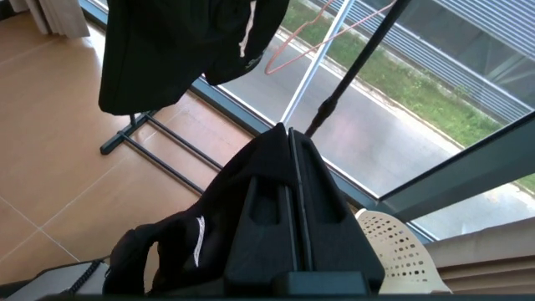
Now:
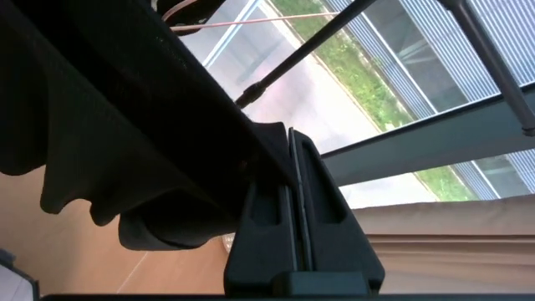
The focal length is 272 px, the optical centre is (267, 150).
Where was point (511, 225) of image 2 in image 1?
out of view
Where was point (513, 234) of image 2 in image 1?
out of view
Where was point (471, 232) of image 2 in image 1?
out of view
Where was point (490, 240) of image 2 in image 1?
out of view
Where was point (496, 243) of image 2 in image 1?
out of view
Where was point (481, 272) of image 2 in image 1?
out of view
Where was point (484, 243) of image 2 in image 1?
out of view
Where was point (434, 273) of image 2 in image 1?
out of view
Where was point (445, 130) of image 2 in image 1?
out of view
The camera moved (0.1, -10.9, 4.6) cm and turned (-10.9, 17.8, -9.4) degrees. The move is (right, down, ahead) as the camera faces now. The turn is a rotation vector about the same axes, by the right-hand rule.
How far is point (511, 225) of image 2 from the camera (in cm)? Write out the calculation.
Match in image 1: out of view, so can't triangulate
Depth by eye ≈ 71.7 cm
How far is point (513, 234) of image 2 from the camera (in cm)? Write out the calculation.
Match in image 1: out of view, so can't triangulate
Depth by eye ≈ 70.6 cm
